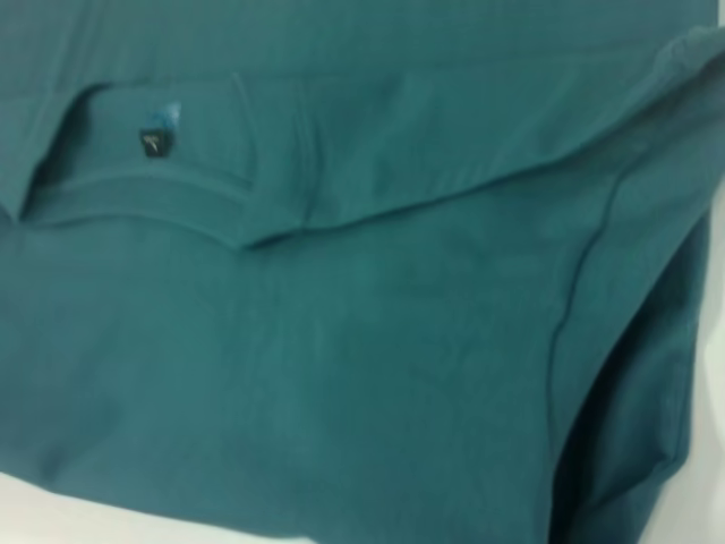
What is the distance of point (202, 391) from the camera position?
297mm

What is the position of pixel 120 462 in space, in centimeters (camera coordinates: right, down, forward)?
(-10.7, 8.1, 29.9)

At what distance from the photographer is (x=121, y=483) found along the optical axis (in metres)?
0.296

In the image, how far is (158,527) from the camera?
0.284 m

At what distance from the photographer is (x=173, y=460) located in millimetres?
292

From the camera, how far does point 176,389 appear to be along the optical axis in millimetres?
301

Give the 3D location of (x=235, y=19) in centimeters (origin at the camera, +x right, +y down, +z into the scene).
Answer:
(-7.0, -13.4, 36.3)

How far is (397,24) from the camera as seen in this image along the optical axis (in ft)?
1.073

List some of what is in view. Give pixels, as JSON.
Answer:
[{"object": "shirt", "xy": [364, 340]}, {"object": "tag", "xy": [152, 138]}]

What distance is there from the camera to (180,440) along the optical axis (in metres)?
0.294

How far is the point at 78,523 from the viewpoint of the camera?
29.9cm
